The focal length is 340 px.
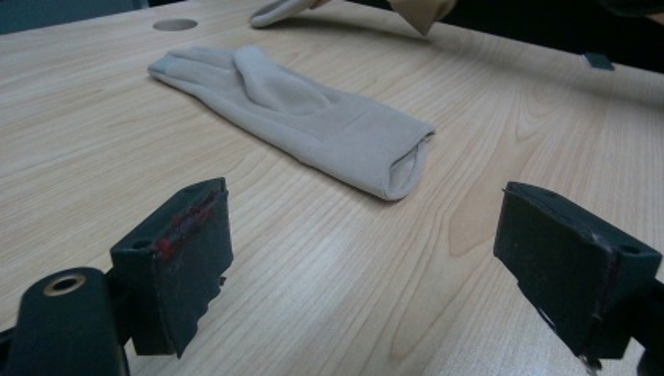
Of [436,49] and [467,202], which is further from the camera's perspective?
[436,49]

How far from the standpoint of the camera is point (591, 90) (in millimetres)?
311

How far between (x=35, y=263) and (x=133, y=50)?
0.261 m

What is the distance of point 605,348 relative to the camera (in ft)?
0.223

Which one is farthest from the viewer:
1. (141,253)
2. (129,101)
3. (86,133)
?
(129,101)

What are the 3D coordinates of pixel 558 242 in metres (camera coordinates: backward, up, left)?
(-0.075, -0.012, -0.051)

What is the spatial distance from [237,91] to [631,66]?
44.8 cm

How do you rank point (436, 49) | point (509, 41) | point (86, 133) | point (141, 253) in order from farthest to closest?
1. point (509, 41)
2. point (436, 49)
3. point (86, 133)
4. point (141, 253)

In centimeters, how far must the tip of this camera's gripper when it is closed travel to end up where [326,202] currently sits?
7.0

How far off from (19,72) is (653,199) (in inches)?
18.40

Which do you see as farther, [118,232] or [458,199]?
[458,199]

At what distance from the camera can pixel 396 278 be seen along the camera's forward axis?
147 mm

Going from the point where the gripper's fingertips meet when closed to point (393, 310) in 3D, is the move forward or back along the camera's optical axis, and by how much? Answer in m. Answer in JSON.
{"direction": "forward", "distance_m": 0.022}

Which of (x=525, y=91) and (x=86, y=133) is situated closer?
(x=86, y=133)

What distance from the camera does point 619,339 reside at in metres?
0.067

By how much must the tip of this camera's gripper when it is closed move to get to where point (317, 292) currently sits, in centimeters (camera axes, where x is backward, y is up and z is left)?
(-2.7, -3.6, 1.6)

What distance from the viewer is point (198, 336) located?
0.123 m

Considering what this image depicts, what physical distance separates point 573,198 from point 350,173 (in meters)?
0.130

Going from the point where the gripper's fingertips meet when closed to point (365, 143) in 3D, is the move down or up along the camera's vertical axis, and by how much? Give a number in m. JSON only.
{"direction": "up", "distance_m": 0.035}

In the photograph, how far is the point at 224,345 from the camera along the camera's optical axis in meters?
0.121

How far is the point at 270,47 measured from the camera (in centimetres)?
35.3

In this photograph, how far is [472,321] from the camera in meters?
0.132

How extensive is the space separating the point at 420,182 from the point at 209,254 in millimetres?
142

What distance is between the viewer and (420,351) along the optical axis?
123 millimetres

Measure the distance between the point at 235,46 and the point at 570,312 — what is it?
14.22 inches

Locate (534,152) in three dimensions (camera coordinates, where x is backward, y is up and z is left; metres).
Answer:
(-0.228, 0.024, -0.138)

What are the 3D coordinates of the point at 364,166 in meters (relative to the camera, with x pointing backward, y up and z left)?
(-0.198, 0.012, -0.020)
